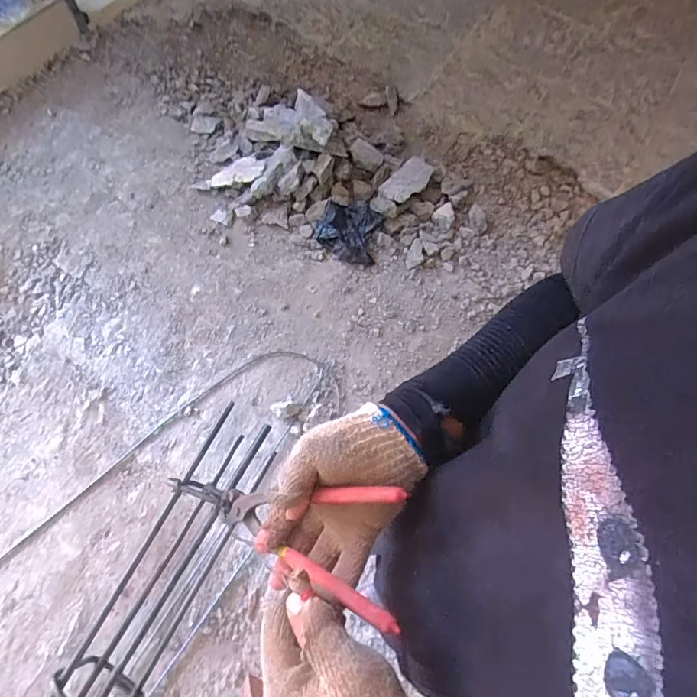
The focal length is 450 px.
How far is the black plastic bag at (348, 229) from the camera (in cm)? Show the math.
Edge pixels: (316, 223), (372, 234)
Real size ≈ 22.1 cm
Apparent size = √((372 − 316)² + (234 − 223)²) = 57 px
Depth = focal length × real size ÷ apparent size = 450 × 22.1 ÷ 57 = 174.5 cm
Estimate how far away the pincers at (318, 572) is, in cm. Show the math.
Edge pixels: (234, 500), (404, 500)
Real size ≈ 14.5 cm
Apparent size = 404 − 234 = 170 px
Depth = focal length × real size ÷ apparent size = 450 × 14.5 ÷ 170 = 38.4 cm
